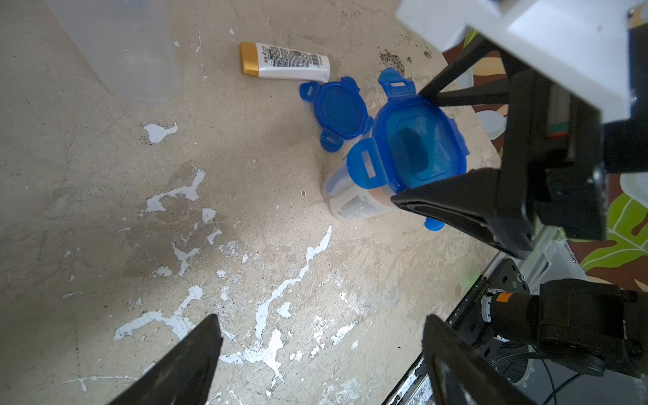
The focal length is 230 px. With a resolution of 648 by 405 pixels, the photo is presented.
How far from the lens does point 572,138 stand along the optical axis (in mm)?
87

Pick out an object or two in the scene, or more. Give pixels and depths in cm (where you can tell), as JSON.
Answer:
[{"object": "loose blue lid", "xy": [336, 112], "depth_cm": 33.2}, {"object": "white gold-capped bottle", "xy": [284, 64], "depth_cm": 29.4}, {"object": "clear cup", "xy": [350, 203]}]

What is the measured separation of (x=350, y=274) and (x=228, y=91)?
265mm

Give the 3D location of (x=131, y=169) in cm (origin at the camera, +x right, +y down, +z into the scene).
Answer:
(-19.0, -2.8, 22.6)

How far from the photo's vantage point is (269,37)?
325 mm

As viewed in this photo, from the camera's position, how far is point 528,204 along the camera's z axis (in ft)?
0.305

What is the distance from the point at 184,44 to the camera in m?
0.276

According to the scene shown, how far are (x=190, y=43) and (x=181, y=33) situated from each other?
0.015 m

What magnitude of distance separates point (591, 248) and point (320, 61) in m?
0.644

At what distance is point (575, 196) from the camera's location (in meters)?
0.087

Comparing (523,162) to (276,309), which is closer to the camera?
(523,162)

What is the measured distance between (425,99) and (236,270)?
0.238 metres

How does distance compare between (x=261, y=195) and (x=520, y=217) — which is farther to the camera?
(x=261, y=195)

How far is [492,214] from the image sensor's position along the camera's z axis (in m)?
0.098

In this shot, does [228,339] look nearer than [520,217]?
No

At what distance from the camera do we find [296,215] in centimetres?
28.1

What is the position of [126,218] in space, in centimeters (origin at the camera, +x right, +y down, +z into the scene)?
(-18.6, 1.6, 21.6)

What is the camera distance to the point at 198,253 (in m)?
0.232
